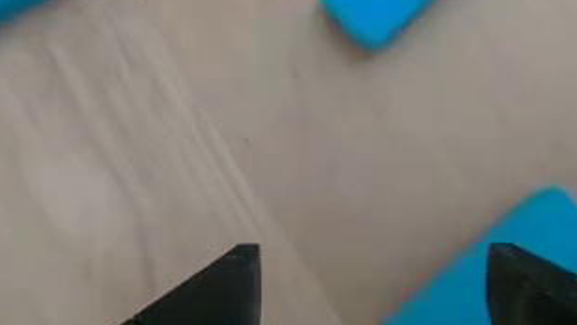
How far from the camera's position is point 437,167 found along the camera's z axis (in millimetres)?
156

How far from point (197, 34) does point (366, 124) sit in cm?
5.0

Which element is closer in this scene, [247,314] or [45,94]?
[247,314]

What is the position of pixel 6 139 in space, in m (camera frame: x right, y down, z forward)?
(-0.071, -0.006, 0.156)

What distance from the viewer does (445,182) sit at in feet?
0.509

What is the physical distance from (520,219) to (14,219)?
0.124m

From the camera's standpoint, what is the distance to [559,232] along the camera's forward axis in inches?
5.68

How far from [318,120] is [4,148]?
79mm

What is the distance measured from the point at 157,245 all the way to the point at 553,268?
94 mm

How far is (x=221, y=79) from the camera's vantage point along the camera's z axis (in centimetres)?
15.9

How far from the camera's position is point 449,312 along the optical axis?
0.142 metres

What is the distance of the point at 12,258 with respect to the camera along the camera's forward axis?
0.152m

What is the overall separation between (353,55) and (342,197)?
0.037 meters

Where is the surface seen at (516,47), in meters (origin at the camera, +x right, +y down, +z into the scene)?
(0.061, -0.031, 0.160)

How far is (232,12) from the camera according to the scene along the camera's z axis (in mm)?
161

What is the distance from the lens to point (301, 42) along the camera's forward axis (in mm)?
160

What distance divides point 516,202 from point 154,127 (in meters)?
0.095

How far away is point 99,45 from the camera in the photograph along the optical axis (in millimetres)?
159

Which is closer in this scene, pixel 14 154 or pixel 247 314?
pixel 247 314

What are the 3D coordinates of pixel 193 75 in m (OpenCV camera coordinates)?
(-0.024, -0.022, 0.159)
